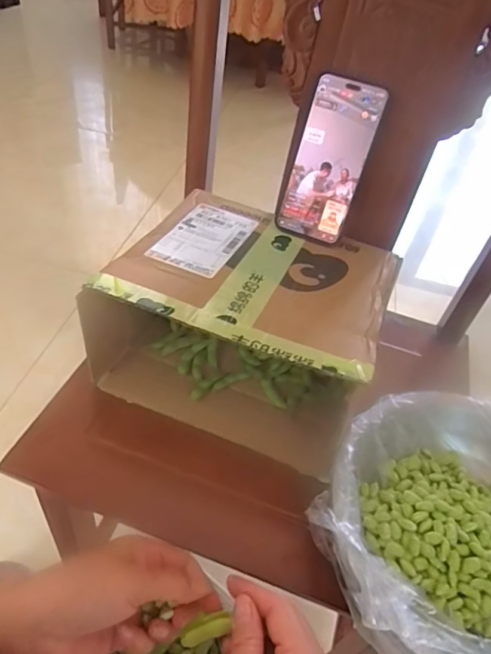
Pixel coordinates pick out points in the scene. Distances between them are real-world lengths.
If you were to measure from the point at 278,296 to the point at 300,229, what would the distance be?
11.6 cm

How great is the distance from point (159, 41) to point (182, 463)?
261.9 centimetres

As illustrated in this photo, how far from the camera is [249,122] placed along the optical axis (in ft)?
5.922

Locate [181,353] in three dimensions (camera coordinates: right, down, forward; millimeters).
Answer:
(-71, 29, 522)

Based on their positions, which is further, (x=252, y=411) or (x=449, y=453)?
(x=252, y=411)

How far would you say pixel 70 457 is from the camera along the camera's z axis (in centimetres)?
44.3

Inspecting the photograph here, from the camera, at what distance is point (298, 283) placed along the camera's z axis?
0.459 metres

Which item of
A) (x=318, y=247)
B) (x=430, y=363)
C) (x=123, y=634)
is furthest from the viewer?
(x=430, y=363)

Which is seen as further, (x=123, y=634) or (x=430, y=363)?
(x=430, y=363)

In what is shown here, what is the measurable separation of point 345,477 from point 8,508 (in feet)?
2.302

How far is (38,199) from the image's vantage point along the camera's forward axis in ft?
5.979

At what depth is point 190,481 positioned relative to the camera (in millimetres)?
467

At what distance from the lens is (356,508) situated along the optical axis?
0.378 metres

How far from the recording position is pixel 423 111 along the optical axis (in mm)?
459

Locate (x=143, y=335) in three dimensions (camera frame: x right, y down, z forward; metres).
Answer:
(-0.110, 0.009, 0.511)

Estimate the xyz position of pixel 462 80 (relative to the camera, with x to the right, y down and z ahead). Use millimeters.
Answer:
(199, -226, 435)

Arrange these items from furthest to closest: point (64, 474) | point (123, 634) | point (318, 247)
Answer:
point (318, 247) > point (64, 474) > point (123, 634)

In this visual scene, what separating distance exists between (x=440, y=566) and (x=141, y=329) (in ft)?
1.158

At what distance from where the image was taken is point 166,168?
6.127ft

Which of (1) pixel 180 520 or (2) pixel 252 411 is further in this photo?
(2) pixel 252 411

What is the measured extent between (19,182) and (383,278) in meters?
1.745

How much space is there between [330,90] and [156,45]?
8.020ft

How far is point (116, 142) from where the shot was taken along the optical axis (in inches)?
71.72
